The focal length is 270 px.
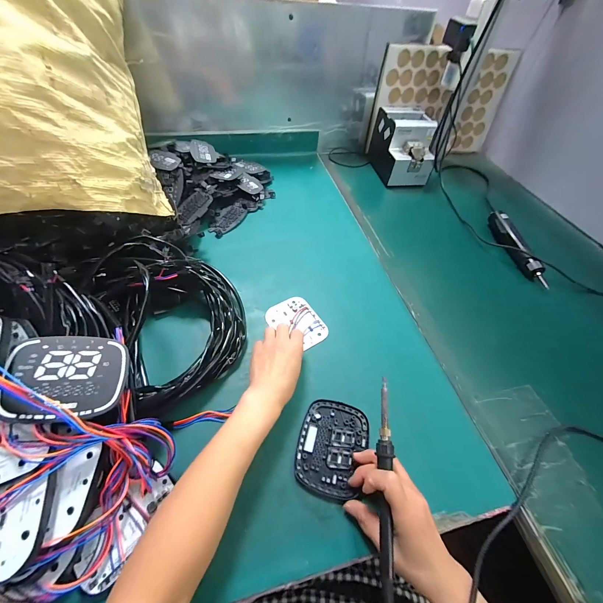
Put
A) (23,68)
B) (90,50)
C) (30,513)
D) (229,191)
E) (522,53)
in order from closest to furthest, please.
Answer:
(30,513)
(23,68)
(90,50)
(229,191)
(522,53)

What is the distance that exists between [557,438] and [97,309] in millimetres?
678

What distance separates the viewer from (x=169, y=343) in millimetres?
446

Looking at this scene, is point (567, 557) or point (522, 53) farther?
point (522, 53)

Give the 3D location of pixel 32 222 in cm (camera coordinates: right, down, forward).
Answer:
(-39.4, -11.5, 40.1)

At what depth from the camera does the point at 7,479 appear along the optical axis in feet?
0.885

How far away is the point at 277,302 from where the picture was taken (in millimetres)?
511

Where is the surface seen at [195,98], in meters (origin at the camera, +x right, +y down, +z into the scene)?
(-0.608, -1.167, 1.571)

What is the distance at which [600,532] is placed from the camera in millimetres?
326

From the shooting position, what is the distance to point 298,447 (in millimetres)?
356

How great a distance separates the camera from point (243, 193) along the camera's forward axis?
690mm

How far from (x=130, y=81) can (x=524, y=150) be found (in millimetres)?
1072

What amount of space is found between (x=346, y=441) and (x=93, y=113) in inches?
24.05

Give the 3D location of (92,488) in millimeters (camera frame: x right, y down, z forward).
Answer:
(-218, 195, 285)

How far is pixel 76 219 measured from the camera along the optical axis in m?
0.435

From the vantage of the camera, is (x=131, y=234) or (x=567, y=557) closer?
(x=567, y=557)

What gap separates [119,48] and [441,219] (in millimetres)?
777

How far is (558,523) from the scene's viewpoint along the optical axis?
1.073 ft

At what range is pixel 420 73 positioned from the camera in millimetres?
798

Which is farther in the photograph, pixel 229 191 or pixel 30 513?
pixel 229 191

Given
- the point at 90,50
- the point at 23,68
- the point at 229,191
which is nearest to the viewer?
the point at 23,68

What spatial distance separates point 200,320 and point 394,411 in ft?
1.324

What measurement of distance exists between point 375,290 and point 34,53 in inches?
23.88
